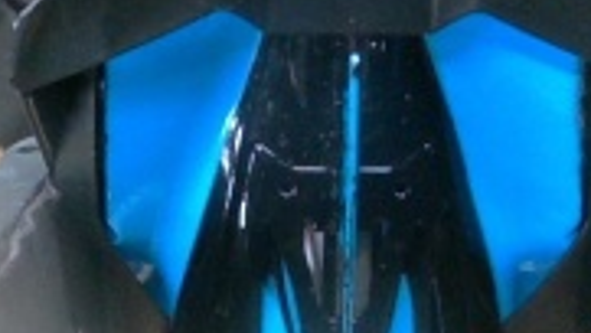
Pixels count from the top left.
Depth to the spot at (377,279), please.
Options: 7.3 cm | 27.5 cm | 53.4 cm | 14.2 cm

7.3 cm

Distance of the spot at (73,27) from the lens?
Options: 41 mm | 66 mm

66 mm

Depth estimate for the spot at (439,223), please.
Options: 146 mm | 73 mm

73 mm

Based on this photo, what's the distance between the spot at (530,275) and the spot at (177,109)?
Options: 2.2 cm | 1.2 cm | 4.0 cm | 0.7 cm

4.0 cm

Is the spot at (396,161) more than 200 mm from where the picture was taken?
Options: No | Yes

No

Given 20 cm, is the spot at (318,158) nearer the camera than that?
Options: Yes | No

Yes

